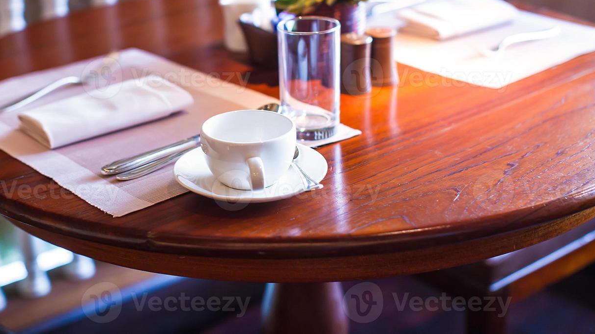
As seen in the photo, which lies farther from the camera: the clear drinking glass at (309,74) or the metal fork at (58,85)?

the metal fork

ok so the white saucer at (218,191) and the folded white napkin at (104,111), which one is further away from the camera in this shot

the folded white napkin

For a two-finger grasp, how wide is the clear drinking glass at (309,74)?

approx. 2.4in

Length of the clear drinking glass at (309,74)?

approx. 4.9in

